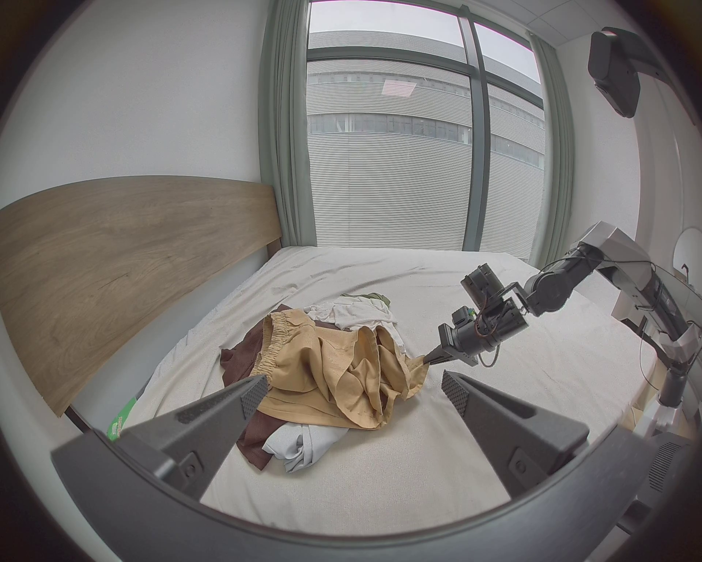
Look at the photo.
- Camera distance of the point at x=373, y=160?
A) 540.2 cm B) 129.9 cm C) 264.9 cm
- B
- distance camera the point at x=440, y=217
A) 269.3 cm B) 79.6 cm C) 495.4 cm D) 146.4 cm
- D
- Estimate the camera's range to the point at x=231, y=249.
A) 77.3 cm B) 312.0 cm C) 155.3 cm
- A
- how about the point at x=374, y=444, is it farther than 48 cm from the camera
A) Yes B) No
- B
